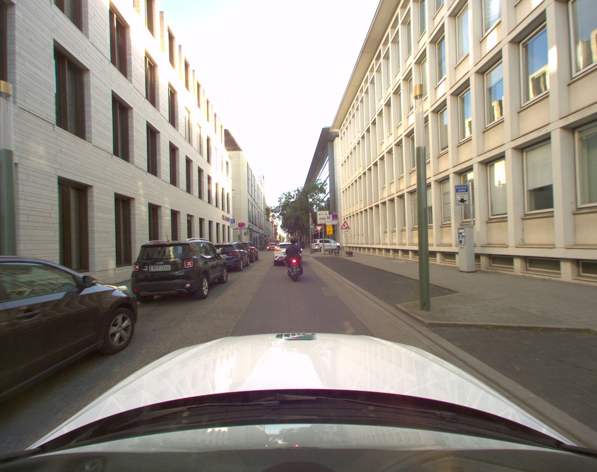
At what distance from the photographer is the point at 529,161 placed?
7513mm

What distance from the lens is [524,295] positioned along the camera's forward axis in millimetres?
5464

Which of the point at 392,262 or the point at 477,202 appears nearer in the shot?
the point at 477,202

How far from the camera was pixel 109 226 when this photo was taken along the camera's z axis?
926 cm

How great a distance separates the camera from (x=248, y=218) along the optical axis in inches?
1756

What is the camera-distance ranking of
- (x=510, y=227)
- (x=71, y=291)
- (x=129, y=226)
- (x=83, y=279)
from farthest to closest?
(x=129, y=226) → (x=510, y=227) → (x=83, y=279) → (x=71, y=291)

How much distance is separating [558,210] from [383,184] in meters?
12.1

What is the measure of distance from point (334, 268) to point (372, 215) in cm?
906

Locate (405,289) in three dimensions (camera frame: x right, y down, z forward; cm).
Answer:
(310, 154, 719)

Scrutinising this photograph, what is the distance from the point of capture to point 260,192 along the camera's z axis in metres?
69.2

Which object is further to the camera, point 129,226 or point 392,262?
point 392,262

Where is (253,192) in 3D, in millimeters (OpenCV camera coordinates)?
(-9861, -9230, 52634)

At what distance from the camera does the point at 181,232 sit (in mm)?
15891

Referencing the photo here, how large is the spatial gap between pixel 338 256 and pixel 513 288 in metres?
14.5

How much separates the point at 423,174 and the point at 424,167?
136mm

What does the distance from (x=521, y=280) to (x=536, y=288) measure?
105 cm

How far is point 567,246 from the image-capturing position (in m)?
6.26

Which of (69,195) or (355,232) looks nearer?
(69,195)

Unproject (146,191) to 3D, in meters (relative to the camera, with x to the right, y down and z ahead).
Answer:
(-7.50, -2.17, 11.87)

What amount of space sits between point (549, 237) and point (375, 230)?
12.5 metres

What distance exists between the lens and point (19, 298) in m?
2.24

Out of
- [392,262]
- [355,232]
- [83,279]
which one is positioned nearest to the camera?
[83,279]

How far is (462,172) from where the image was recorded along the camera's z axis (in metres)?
10.2
